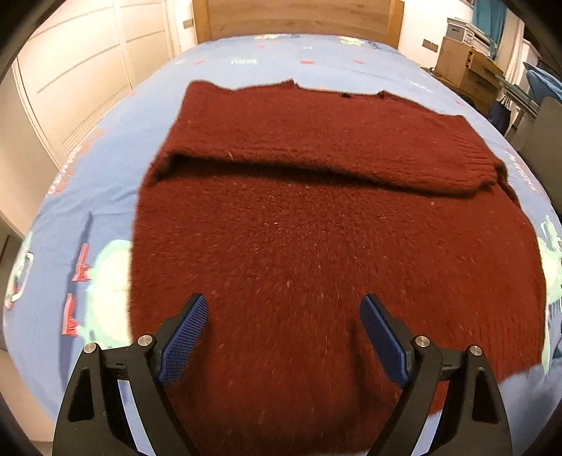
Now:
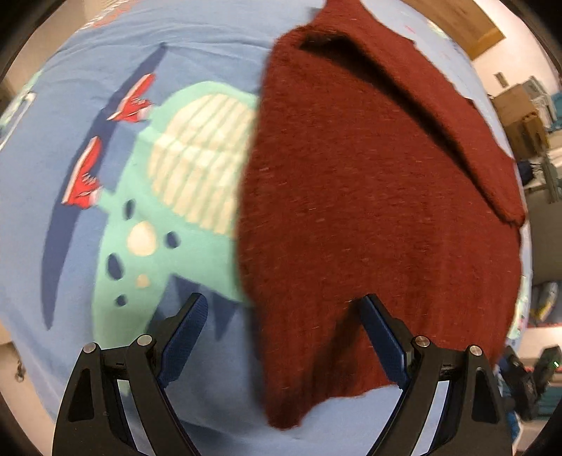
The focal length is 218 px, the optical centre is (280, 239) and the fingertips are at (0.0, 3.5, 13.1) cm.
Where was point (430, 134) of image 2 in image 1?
[303, 178]
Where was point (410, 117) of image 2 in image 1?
[270, 177]
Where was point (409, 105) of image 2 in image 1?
[261, 168]
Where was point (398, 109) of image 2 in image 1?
[254, 179]
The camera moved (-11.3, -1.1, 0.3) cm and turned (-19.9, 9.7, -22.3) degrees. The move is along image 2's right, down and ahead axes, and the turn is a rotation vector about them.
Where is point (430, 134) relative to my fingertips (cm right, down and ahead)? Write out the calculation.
Match in image 1: (303, 178)
Lens distortion: too large to triangulate
Depth by eye ≈ 14.4 cm
Right of the camera ≈ 13.3 cm
Down from the camera ≈ -9.5 cm
Offset = (right, down, depth) - fingertips = (13.3, -9.5, 14.4) - (0.0, 3.5, 13.1) = (13.3, -13.0, 1.3) cm
If I closed now, would that point be between the fingertips? no
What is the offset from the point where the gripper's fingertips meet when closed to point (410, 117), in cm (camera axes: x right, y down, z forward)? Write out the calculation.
Match in image 1: (270, 177)
Lens distortion: too large to triangulate
Depth by eye ≈ 13.9 cm
Right of the camera ≈ 11.0 cm
Down from the camera ≈ -10.4 cm
Offset = (right, down, depth) - fingertips = (11.0, -10.4, 13.9) - (0.0, 3.5, 13.1) = (11.0, -13.9, 0.8) cm
If I closed now, would that point be between the fingertips? no
